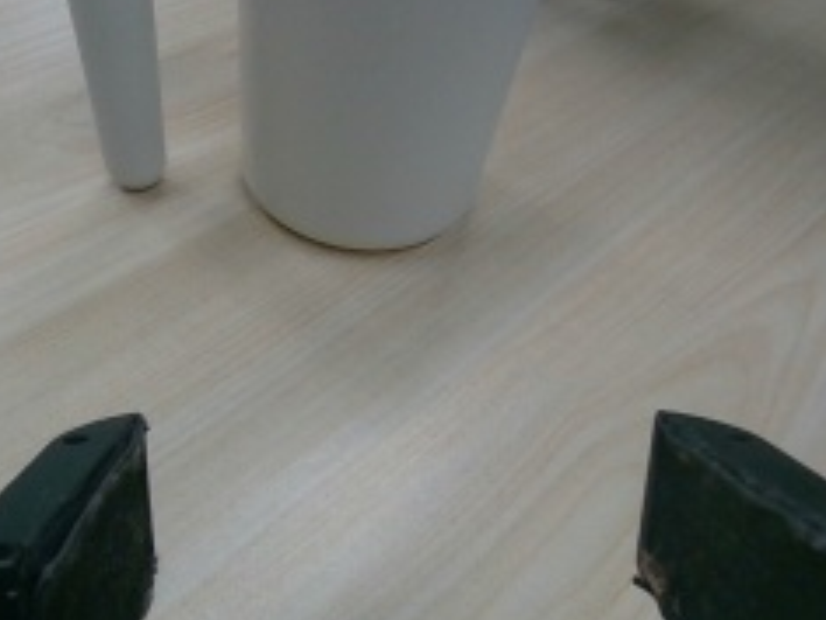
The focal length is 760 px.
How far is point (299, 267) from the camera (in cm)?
20.9
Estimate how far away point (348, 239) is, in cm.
20.9
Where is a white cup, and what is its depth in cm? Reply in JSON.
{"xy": [379, 64], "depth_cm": 16.9}
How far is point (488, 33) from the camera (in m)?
0.17
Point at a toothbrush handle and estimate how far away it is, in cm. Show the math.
Position in the image: (113, 47)
Edge pixels: (90, 89), (159, 82)
Size in the image = √((159 − 90)² + (89 − 82)²) = 69 px
Real size ≈ 1.7 cm
Distance from the camera = focal length × real size ÷ size in the image = 760 × 1.7 ÷ 69 = 18.7 cm
